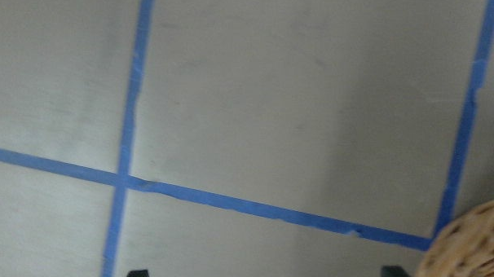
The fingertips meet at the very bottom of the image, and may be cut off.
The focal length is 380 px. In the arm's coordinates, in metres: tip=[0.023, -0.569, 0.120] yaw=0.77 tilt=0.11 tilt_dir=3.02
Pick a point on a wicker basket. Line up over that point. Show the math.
Wicker basket: at (455, 274)
Going straight down, the gripper lands at: (262, 212)
Offset right in the image ≈ 0.103 m
Offset up in the image ≈ -0.019 m
Image right, in the arm's axes = (cos(yaw), sin(yaw)) = (cos(0.77), sin(0.77)) = (0.718, 0.696)
Image up, in the arm's axes = (-sin(yaw), cos(yaw)) = (-0.696, 0.718)
Move = offset right × image right + offset up × image up = 0.103 × (0.718, 0.696) + (-0.019) × (-0.696, 0.718) = (0.087, 0.058) m
New position = tip + move = (0.023, -0.569) + (0.087, 0.058) = (0.110, -0.511) m
Length of the move = √(0.087² + 0.058²) = 0.105 m
Lined up already (within 0.02 m)? 0.105 ≥ 0.02, so no
